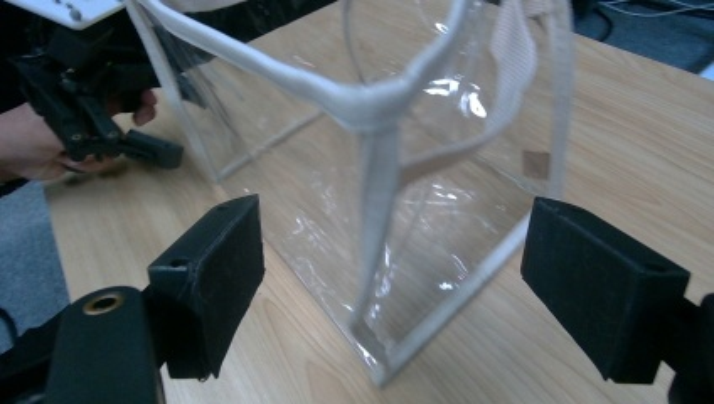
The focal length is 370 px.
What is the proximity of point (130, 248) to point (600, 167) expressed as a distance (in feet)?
1.385

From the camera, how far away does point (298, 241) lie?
1.008 ft

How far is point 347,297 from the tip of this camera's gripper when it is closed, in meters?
0.173

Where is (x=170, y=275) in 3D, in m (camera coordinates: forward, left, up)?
(0.063, 0.032, -0.013)

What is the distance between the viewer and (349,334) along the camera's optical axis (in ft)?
0.835

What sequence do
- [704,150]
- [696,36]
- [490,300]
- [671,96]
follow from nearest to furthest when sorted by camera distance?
[490,300], [704,150], [671,96], [696,36]

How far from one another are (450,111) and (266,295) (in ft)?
0.850

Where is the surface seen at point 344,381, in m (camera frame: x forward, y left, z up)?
(0.236, 0.008, -0.116)

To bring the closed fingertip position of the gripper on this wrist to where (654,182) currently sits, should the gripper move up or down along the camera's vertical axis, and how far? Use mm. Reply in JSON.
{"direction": "up", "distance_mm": 22}

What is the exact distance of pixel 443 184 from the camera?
32.9 centimetres

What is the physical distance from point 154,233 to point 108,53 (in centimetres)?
15.9

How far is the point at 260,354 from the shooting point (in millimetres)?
252

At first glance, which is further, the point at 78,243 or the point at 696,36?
the point at 696,36

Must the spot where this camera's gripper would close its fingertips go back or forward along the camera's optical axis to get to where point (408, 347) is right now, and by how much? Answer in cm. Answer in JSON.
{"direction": "forward", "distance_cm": 13.2}

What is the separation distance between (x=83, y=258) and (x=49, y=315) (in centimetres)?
94.3

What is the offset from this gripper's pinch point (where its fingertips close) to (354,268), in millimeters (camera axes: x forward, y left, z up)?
(173, 10, -46)

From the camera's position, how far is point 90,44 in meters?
0.277

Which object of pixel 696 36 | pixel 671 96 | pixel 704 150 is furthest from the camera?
pixel 696 36

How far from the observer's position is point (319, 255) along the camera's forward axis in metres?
0.297

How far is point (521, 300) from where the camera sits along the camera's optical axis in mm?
256

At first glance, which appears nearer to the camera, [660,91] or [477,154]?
[477,154]

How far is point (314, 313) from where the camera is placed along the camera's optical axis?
267mm

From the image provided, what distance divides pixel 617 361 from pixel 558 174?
28.4 cm

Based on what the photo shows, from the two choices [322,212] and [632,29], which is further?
[632,29]

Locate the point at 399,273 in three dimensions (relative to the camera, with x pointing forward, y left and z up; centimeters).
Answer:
(27.8, -3.3, -5.5)

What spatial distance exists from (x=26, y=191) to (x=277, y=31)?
1361mm

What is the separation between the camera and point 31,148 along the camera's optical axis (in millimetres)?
330
